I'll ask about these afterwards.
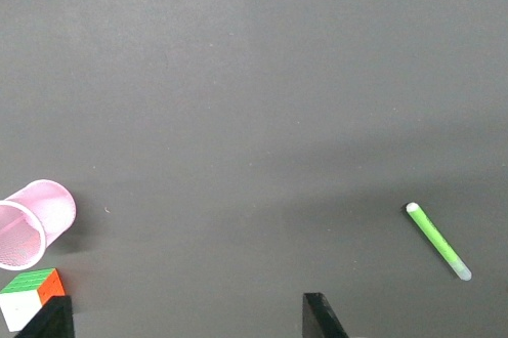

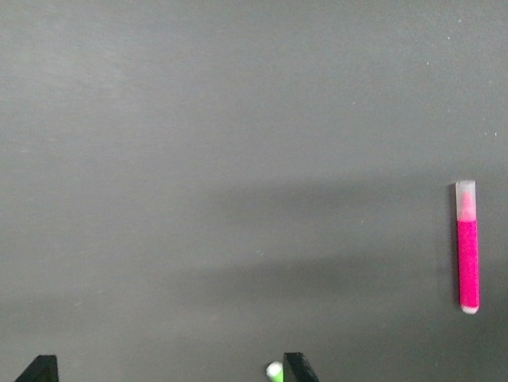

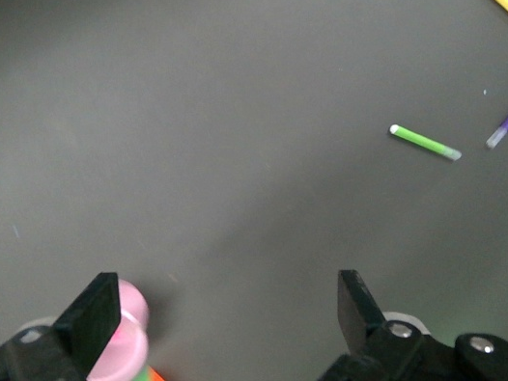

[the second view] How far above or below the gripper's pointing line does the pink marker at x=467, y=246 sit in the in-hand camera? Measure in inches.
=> 1.2 in up
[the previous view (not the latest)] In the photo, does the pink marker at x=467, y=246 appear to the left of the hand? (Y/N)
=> N
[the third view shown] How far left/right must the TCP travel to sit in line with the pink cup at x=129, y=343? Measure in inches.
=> 5.5 in to the left
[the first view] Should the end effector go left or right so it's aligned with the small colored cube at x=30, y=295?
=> Left
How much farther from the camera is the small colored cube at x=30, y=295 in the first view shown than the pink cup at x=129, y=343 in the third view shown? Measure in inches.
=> 3.0 in
